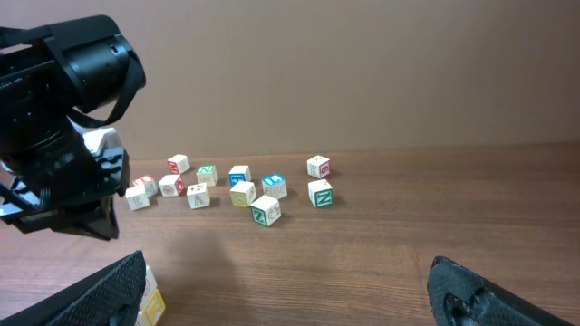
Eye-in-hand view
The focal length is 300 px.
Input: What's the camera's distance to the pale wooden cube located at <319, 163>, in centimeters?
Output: 52.0
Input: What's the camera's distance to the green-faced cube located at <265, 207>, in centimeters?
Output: 41.3
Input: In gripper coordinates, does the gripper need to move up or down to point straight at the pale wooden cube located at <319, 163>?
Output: down
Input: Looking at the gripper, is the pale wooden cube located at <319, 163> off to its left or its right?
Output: right
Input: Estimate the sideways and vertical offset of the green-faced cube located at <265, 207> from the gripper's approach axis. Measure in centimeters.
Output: 3.3 left; 15.8 down
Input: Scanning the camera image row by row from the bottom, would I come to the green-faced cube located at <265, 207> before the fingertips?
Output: no
